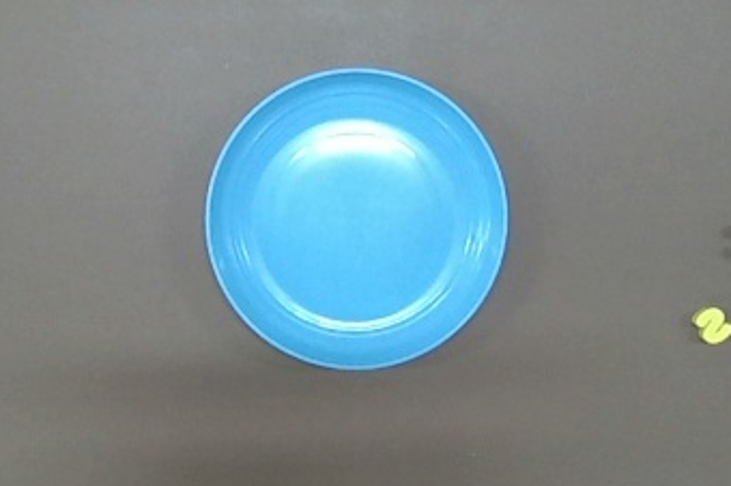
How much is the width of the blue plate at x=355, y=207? 196 mm
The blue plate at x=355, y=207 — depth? 564 mm
